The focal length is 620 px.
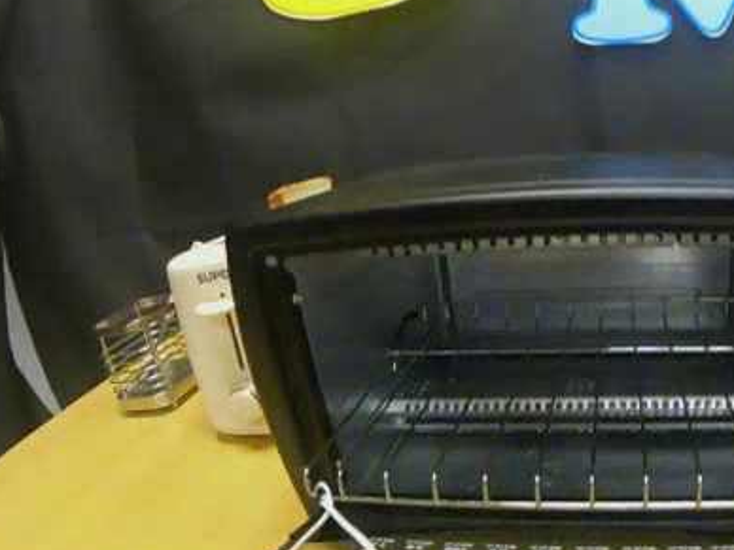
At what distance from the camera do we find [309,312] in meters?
0.282

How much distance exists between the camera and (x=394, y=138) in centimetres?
74.1

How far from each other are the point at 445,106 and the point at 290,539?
1.882 feet

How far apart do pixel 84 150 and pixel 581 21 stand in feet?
2.334

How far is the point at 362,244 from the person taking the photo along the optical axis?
0.813ft

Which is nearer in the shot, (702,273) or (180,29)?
(702,273)

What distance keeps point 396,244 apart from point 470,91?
524 millimetres

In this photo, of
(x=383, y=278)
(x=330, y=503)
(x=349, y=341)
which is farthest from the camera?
(x=383, y=278)

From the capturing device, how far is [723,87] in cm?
59.8

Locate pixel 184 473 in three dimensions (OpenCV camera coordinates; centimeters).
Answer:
(-14.6, 15.8, 43.8)

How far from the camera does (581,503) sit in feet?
0.783

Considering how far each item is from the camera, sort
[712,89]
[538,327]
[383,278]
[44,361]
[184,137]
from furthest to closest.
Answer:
[44,361], [184,137], [712,89], [538,327], [383,278]

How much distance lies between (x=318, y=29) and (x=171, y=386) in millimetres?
513

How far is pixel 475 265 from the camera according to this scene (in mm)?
474

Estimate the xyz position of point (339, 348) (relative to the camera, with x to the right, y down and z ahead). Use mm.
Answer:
(-14, 42, 314)

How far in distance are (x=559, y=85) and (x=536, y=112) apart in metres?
0.045

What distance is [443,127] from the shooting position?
72.0cm

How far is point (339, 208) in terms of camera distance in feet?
0.825

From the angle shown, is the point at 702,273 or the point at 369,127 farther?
the point at 369,127

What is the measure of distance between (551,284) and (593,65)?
36.1cm

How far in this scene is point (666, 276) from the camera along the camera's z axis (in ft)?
1.415

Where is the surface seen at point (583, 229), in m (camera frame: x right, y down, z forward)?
(0.076, -0.021, 0.215)

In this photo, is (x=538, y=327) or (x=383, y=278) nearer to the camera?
(x=383, y=278)
